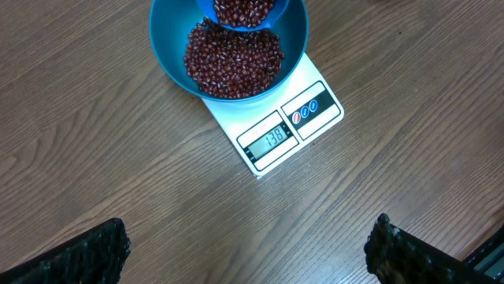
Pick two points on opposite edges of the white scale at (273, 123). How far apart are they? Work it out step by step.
Actual size ≈ 15.2 cm
Opposite edges: (230, 139), (322, 76)
Size in the image = √((322 - 230)² + (139 - 76)²) = 112 px
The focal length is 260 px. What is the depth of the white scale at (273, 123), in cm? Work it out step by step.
Depth = focal length · actual size / size in the image = 260 · 15.2 / 112 = 35.3 cm
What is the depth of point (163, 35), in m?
0.287
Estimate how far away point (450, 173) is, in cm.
36.9
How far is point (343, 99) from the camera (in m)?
0.373
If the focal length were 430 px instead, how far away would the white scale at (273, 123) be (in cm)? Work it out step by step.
Depth = focal length · actual size / size in the image = 430 · 15.2 / 112 = 58.4 cm
